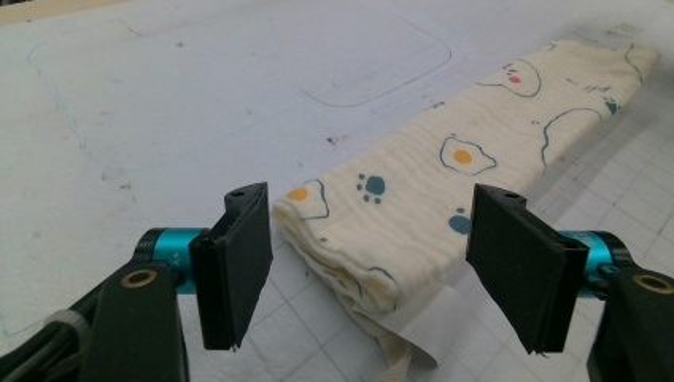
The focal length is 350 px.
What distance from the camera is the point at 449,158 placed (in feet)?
0.593

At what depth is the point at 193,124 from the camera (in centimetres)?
21.1

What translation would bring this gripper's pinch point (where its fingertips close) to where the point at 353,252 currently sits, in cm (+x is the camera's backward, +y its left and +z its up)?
(-2.3, 0.3, -1.7)

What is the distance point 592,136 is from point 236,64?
258 millimetres

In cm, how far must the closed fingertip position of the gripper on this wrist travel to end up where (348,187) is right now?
5.1

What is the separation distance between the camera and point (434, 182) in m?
0.169

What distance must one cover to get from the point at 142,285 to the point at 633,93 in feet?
0.998

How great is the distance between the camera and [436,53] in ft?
0.955

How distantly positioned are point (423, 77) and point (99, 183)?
22.6 cm

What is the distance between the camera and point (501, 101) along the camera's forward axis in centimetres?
21.8

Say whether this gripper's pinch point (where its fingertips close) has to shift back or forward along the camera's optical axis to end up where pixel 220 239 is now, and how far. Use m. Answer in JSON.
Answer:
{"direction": "back", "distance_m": 0.044}

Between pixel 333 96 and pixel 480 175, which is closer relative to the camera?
pixel 480 175

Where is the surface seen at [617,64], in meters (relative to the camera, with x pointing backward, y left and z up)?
(-0.248, -0.203, 0.092)

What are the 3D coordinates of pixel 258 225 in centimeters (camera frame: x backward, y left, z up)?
(-8.8, 2.0, -0.9)

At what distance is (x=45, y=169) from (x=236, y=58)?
14.4cm

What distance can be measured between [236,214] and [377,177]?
100 mm

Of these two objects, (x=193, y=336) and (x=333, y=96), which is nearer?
(x=193, y=336)

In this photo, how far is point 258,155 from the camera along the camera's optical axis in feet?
0.654

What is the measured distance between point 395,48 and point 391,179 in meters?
0.168

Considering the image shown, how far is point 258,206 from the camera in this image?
8.8 cm

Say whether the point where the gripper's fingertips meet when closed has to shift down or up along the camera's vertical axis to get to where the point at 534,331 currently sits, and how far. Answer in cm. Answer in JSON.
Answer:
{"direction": "down", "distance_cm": 2.3}

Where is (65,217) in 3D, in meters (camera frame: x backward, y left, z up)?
(-0.164, 0.130, -0.013)

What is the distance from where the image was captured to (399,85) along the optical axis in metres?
0.256

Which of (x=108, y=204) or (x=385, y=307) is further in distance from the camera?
(x=108, y=204)

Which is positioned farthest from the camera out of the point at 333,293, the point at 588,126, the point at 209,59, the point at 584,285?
the point at 209,59

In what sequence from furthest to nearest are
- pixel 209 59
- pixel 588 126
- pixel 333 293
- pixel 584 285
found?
pixel 209 59
pixel 588 126
pixel 333 293
pixel 584 285

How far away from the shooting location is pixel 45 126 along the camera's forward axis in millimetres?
200
